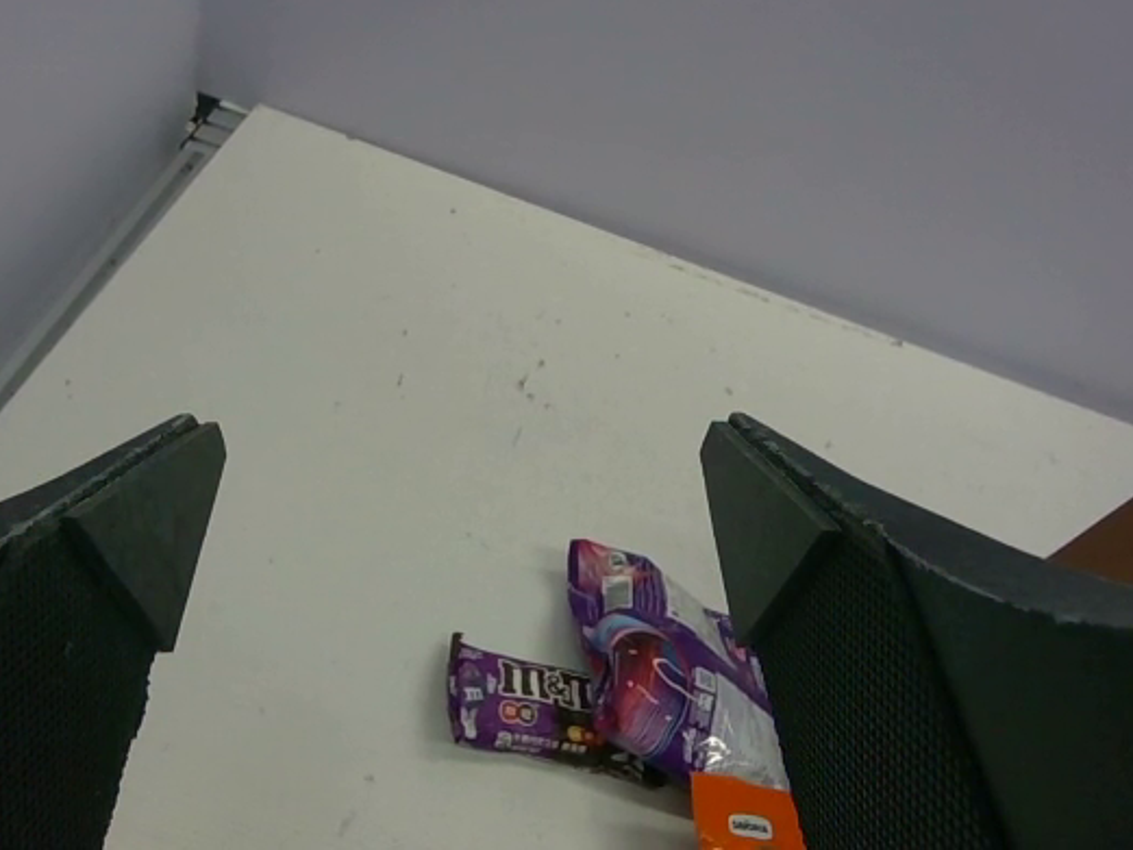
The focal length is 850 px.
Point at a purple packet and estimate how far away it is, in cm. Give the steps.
Position in the image: (507, 703)
Edge pixels: (543, 758), (571, 669)
Apparent span = √((571 - 543)² + (758 - 669)²) = 93 px
Real span ≈ 4.9 cm
Depth = focal length × real span / apparent span = 850 × 4.9 / 93 = 44.8 cm
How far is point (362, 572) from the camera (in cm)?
48.9
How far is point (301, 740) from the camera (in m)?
0.416
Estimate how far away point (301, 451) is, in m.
0.536
